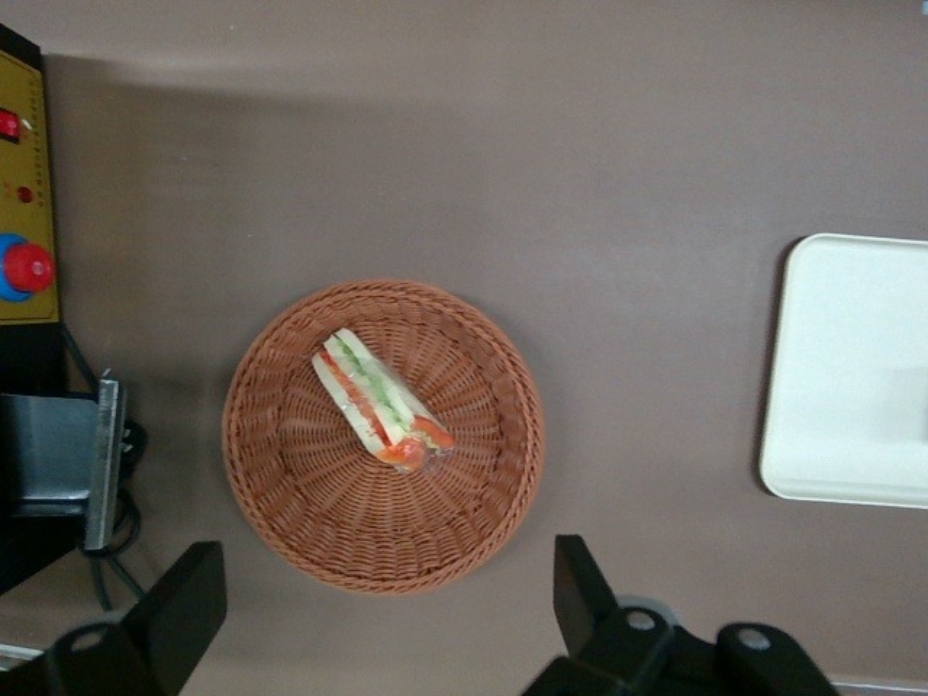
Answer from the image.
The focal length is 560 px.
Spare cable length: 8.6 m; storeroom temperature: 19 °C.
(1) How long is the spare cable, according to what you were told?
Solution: The spare cable is 8.6 m long.
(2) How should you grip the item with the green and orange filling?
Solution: Gently, across its narrow sides, without squashing it
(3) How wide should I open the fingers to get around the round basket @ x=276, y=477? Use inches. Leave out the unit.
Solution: 11.5
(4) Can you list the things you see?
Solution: Sandwich, wicker basket, white tray, yellow panel with a red button, cables
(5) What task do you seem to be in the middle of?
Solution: I seem to be moving a wrapped food item into or out of a container.
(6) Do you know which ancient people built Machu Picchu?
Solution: Machu Picchu was built by the Inca in the 15th century.
